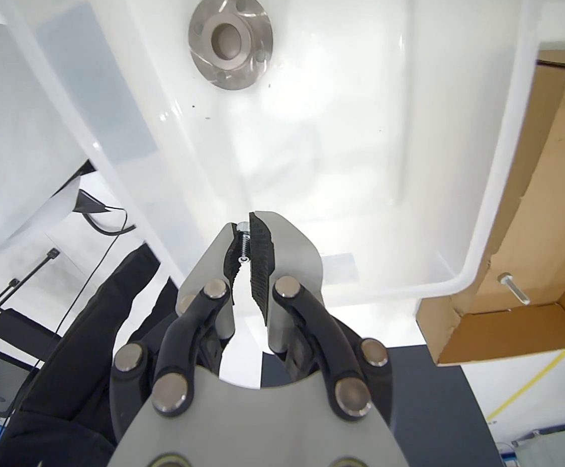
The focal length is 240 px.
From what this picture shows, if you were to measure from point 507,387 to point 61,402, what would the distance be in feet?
11.666

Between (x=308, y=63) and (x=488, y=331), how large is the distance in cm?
38.8

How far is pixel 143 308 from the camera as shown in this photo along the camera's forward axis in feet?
4.943

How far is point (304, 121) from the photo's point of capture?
0.625ft

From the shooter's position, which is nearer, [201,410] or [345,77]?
[201,410]

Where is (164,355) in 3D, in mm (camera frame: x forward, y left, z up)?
(63, 33, -33)

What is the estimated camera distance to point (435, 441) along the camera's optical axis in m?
0.727

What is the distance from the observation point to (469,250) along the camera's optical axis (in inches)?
5.84

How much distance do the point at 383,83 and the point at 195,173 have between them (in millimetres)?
168

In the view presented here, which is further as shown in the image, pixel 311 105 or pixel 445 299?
pixel 445 299

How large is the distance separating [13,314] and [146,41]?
1.672 meters

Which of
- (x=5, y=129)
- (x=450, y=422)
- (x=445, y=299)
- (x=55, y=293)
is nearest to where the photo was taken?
(x=5, y=129)

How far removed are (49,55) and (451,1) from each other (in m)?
0.225

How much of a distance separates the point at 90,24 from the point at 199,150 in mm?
102

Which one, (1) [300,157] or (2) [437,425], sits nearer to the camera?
(1) [300,157]

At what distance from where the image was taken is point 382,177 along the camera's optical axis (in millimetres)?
221

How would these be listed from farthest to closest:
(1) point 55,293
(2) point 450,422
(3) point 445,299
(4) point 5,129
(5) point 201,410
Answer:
(1) point 55,293 → (2) point 450,422 → (3) point 445,299 → (4) point 5,129 → (5) point 201,410

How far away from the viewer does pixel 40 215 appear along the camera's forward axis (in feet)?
0.747

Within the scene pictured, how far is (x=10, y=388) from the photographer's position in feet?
3.766

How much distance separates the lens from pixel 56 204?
250mm

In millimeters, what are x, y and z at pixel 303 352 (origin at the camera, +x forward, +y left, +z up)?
(80, -6, -39)

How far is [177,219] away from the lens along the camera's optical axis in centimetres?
17.0

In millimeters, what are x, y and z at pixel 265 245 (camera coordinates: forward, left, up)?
(110, 10, -6)
